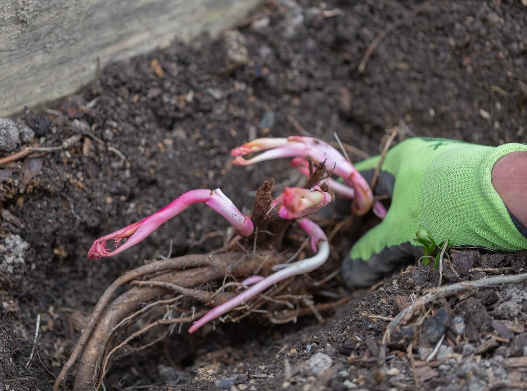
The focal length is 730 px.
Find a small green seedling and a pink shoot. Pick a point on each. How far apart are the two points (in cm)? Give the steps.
Small green seedling: pixel (430, 247), depth ≈ 55.2 cm
Pink shoot: pixel (168, 214), depth ≈ 56.3 cm
Offset across the image ≈ 20.0 cm
Depth offset = 56.3 - 55.2 = 1.1 cm
Total distance = √(offset across the image² + depth offset²) = √(20.0² + 1.1²) = 20.0 cm
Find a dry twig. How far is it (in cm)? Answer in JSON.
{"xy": [382, 158], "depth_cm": 66.2}
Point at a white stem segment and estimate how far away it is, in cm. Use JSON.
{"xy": [266, 284], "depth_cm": 61.1}
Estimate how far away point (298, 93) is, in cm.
77.4
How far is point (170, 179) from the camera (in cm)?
68.9
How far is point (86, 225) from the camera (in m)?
0.64
